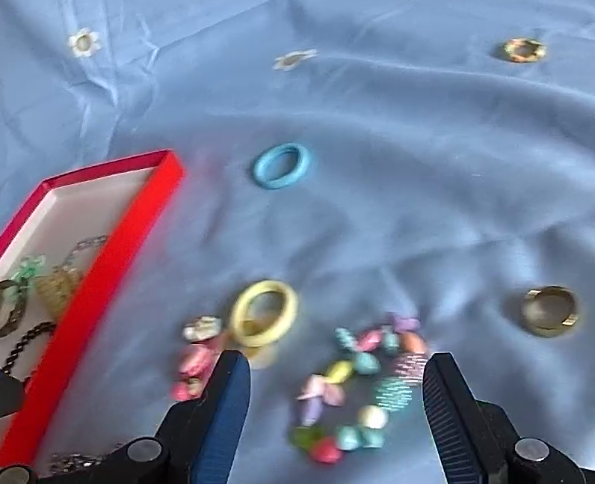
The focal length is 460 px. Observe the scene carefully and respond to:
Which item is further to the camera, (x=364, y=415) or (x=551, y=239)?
(x=551, y=239)

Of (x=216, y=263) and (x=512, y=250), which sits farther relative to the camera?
(x=216, y=263)

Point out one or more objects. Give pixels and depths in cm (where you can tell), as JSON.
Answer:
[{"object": "blue ring", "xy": [282, 167]}, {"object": "small gold ring", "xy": [524, 51]}, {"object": "red tray", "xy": [113, 255], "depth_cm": 31.4}, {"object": "yellow ring", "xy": [262, 313]}, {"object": "multicolour bead bracelet", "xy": [361, 405]}]

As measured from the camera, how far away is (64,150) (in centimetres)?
58.4

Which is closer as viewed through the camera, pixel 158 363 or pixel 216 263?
pixel 158 363

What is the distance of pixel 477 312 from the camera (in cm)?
17.8

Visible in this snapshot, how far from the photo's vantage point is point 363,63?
0.35 metres

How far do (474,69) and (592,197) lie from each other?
15.6 cm

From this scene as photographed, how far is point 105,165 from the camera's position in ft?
1.37

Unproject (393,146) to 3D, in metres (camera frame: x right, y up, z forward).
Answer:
(0.056, 0.056, 0.260)

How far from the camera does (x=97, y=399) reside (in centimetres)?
24.0

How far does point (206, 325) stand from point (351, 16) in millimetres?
337

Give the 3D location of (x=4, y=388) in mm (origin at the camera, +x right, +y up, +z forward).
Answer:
(-142, -69, 180)

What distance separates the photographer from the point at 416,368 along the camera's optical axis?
0.17 meters

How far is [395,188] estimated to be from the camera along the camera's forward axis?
24.8 cm

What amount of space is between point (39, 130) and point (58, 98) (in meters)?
0.06

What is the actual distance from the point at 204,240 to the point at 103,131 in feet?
1.16

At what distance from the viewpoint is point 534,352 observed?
15.1 centimetres
